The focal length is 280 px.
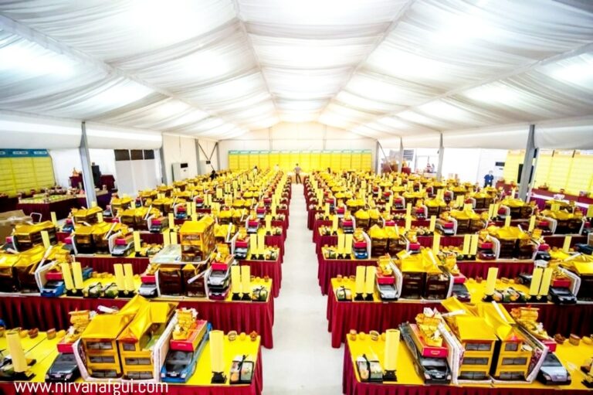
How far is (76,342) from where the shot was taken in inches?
102

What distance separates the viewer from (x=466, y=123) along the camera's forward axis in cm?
1220

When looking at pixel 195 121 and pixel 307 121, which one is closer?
pixel 195 121

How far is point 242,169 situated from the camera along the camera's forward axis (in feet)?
82.1

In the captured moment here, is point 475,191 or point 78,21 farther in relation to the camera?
point 475,191

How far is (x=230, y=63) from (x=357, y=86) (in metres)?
5.36

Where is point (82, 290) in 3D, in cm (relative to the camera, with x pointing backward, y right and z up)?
(-447, -347, -150)

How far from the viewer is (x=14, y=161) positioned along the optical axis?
1366cm

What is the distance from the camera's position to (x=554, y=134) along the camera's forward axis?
882cm

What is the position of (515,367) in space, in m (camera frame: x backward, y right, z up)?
(-2.69, 2.13, -1.66)

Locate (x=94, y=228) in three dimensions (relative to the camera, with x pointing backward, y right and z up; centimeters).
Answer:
(-600, -439, -67)

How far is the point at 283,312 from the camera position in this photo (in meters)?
5.50

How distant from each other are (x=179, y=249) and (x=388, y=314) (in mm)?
3455

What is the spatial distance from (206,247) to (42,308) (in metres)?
2.92

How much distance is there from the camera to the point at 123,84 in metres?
7.01

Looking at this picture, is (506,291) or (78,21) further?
(506,291)

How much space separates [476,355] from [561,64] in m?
5.59

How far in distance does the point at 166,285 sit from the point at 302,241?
19.2 feet

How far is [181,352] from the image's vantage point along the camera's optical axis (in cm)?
289

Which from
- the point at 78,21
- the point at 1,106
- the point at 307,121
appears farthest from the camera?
the point at 307,121

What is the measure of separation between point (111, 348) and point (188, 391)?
2.78 ft

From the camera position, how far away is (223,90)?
10.1 meters

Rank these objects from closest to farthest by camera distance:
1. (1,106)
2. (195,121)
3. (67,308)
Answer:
(67,308) → (1,106) → (195,121)
